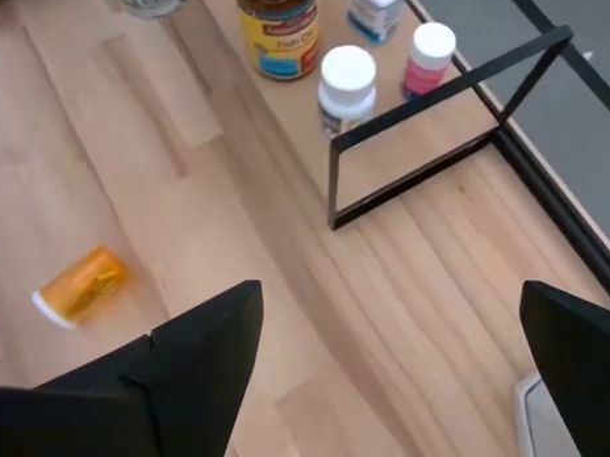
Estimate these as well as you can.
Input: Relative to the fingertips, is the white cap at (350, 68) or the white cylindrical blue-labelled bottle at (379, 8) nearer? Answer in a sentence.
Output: Between the white cylindrical blue-labelled bottle at (379, 8) and the white cap at (350, 68), the end-of-arm tool is nearest to the white cap.
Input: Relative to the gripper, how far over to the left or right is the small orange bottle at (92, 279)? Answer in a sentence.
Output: The lateral move that lines the hand up with the small orange bottle at (92, 279) is 247 mm left.
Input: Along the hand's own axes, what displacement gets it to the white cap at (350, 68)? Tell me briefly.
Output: It's 16 mm left, 52 mm up and 266 mm forward.
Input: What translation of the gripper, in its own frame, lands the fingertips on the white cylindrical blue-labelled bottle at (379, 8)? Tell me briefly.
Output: You'd move 10 mm right, 107 mm up and 366 mm forward.
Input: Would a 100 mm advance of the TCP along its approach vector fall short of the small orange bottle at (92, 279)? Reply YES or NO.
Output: YES
